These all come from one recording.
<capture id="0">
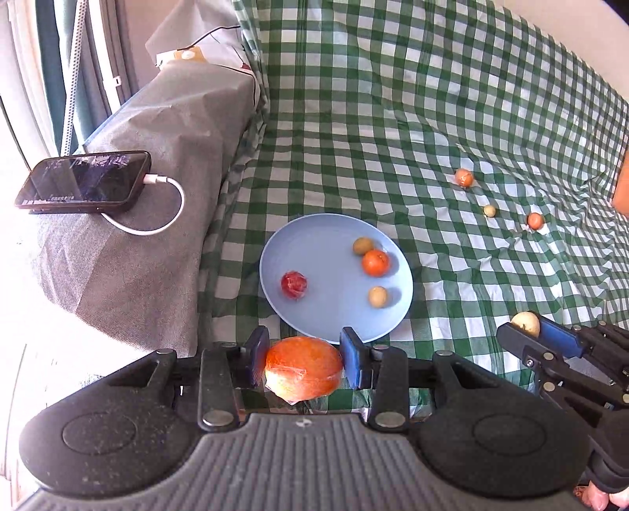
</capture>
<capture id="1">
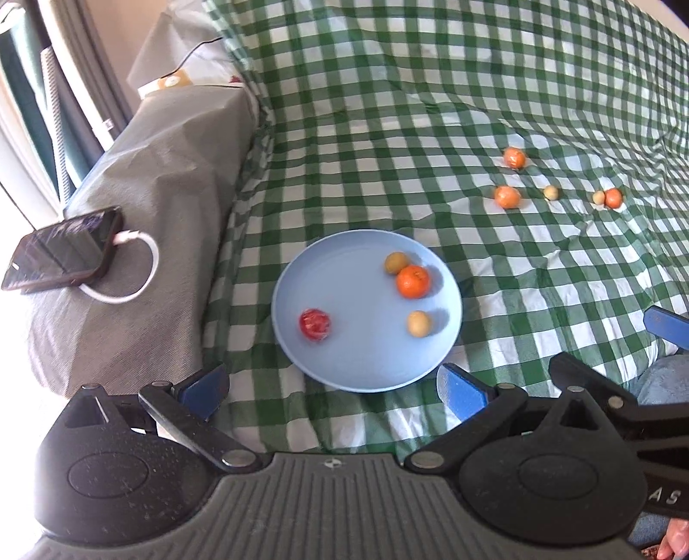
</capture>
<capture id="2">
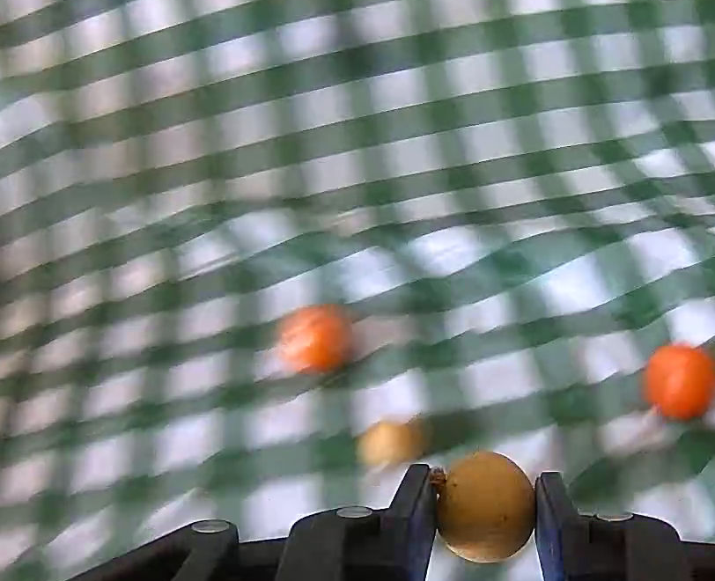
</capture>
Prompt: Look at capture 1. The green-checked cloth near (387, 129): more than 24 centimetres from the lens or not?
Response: yes

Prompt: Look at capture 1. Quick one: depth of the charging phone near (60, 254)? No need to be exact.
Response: That's 21 centimetres.

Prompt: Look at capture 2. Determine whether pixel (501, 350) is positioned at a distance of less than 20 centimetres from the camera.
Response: no

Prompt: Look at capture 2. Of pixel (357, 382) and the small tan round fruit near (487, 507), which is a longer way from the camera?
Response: Pixel (357, 382) is more distant.

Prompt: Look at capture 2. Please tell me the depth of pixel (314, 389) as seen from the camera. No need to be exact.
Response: The depth is 37 centimetres.

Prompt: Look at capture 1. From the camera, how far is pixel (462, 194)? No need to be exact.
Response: 45 centimetres or so.

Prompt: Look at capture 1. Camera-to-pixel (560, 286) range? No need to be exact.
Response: 34 centimetres.

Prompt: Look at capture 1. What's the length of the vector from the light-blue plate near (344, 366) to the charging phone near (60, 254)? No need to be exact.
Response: It's about 30 centimetres.

